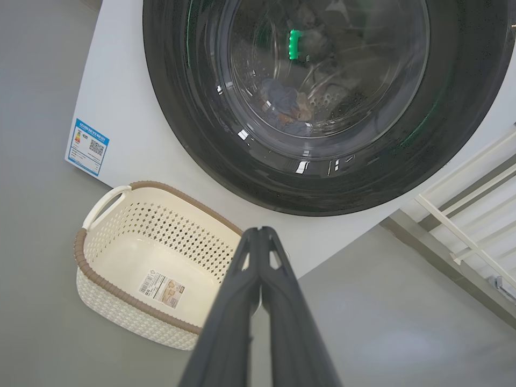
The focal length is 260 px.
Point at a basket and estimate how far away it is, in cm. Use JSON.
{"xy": [153, 249], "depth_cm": 53.5}
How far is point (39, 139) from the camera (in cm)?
53.7
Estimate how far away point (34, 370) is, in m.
0.323
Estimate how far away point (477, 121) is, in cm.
34.0
